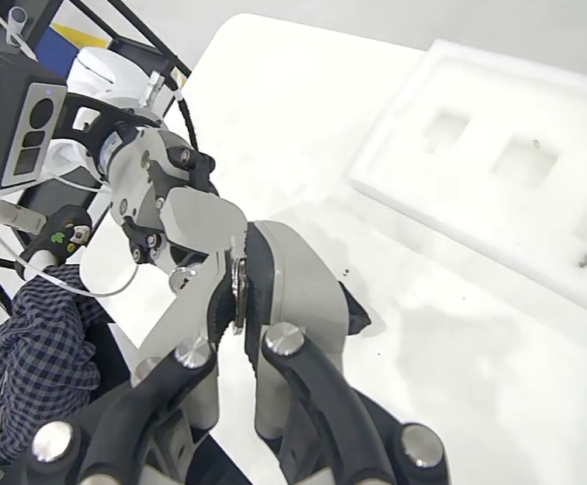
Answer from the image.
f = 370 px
(1) I want the depth gap: how far behind the spot at pixel column 354, row 96 is the spot at pixel column 159, row 29?
[a] 0.802 meters
[b] 1.201 meters
Solution: [b]
(2) Say the depth of the spot at pixel column 189, row 24.
[a] 0.556 meters
[b] 2.872 meters
[c] 0.961 meters
[d] 1.662 meters
Solution: [d]
(3) Figure out whether the spot at pixel column 356, row 347 or the spot at pixel column 509, row 44 is nearer the camera.
[a] the spot at pixel column 509, row 44
[b] the spot at pixel column 356, row 347
Solution: [b]
(4) For the log: distance between the white foam tray near column 541, row 180 and the spot at pixel column 189, row 24?
[a] 1.738 meters
[b] 0.886 meters
Solution: [a]
(5) Which sits closer to the camera, the white foam tray near column 541, row 180 or the spot at pixel column 306, row 64, in this frame?
[a] the spot at pixel column 306, row 64
[b] the white foam tray near column 541, row 180
Solution: [b]
(6) I'm checking: the spot at pixel column 246, row 270 further than 0.25 meters from the camera?
[a] No
[b] Yes
Solution: [a]
